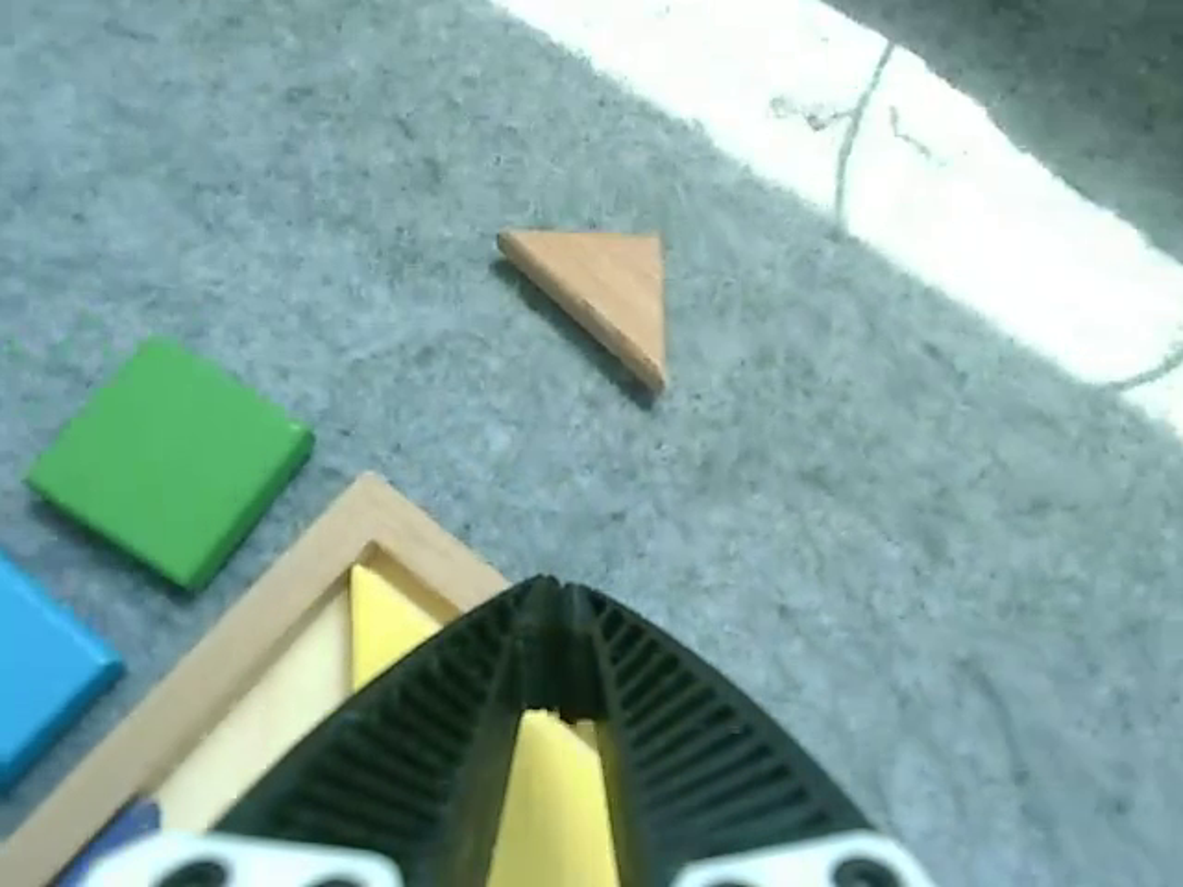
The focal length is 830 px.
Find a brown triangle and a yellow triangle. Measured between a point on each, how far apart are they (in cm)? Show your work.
Brown triangle: at (605, 278), depth ≈ 17.2 cm
Yellow triangle: at (557, 836), depth ≈ 13.3 cm
Difference across the image ≈ 9.7 cm
Depth difference = 17.2 − 13.3 = 3.9 cm
Distance = √(difference across the image² + depth difference²) = √(9.7² + 3.9²) = 10.5 cm
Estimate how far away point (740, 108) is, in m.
0.204
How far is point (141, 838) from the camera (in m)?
0.131
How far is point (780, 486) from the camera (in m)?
0.172
